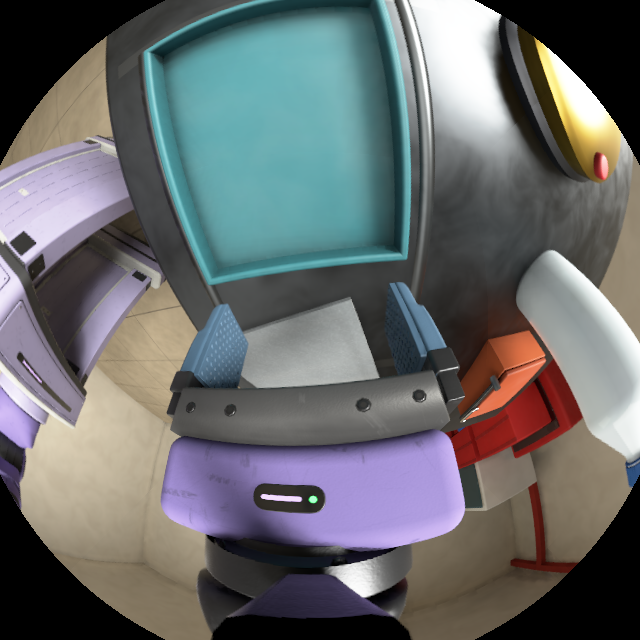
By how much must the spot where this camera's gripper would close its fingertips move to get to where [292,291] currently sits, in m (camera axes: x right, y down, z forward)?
(-0.017, -0.022, 0.045)

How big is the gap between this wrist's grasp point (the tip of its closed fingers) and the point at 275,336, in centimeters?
8.6

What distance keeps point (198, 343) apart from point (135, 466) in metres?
4.230

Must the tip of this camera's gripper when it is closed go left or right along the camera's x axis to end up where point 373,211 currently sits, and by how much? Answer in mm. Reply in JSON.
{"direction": "right", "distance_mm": 36}

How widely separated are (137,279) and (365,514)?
1125 millimetres

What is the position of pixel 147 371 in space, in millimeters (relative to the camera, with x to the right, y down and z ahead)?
(-1869, 558, 1744)

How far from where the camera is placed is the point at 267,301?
0.598 feet

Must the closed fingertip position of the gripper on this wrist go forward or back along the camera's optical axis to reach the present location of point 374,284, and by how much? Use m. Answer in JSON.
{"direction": "forward", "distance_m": 0.041}

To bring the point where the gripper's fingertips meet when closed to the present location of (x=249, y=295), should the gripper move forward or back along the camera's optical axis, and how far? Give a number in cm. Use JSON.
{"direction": "forward", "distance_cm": 4.6}

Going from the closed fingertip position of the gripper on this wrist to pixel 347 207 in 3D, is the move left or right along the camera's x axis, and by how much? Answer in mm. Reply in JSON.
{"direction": "right", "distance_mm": 21}

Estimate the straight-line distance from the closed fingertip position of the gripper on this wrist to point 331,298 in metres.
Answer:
0.055

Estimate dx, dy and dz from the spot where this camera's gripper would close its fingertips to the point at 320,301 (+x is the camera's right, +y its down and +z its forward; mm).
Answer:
(7, -14, 52)

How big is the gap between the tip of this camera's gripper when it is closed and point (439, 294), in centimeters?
12.9

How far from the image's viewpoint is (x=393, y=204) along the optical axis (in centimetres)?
10.1

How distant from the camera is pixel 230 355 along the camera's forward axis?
0.117 m

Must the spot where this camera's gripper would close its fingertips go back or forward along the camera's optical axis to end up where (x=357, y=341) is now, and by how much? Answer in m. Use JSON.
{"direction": "forward", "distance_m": 0.081}

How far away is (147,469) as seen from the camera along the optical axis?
7.147 feet

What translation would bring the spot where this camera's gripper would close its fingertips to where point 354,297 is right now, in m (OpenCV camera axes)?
(0.036, -0.017, 0.050)

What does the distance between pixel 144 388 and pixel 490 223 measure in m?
3.283

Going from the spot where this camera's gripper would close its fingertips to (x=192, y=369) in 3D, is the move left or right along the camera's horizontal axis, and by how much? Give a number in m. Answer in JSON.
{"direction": "left", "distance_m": 0.053}
